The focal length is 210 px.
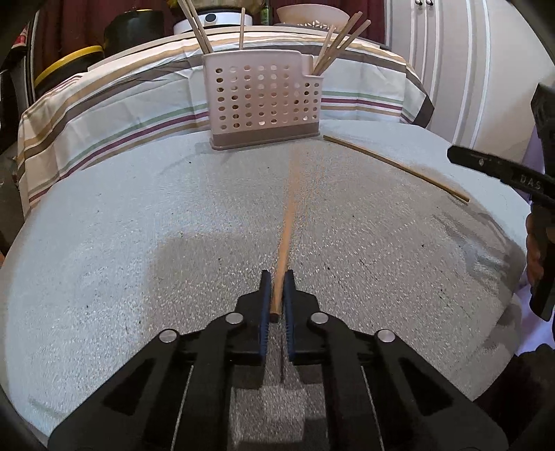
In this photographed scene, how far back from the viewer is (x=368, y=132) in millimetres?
380

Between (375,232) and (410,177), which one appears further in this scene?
(410,177)

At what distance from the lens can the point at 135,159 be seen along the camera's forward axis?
29.5 centimetres

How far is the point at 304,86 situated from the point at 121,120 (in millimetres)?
427

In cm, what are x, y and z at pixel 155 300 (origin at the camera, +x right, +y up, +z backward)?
(-8.1, -5.0, -11.9)

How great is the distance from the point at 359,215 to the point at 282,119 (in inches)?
8.21

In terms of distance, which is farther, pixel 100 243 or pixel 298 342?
pixel 100 243

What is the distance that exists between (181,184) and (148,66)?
363 millimetres

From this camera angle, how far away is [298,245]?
0.515 feet

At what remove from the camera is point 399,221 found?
0.581 feet

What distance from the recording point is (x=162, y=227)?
0.562 feet

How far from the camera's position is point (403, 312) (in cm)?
11.3

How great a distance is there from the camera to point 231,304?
4.78 inches

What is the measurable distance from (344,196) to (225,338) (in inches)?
6.92

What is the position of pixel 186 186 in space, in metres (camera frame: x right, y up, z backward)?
(-0.101, 0.042, -0.220)

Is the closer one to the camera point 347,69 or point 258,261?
point 258,261

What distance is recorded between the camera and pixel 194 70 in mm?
357

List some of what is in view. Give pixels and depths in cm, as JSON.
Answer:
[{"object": "wooden chopstick", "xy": [285, 228], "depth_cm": 17.1}, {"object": "perforated pink utensil holder", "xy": [263, 103], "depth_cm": 27.8}]
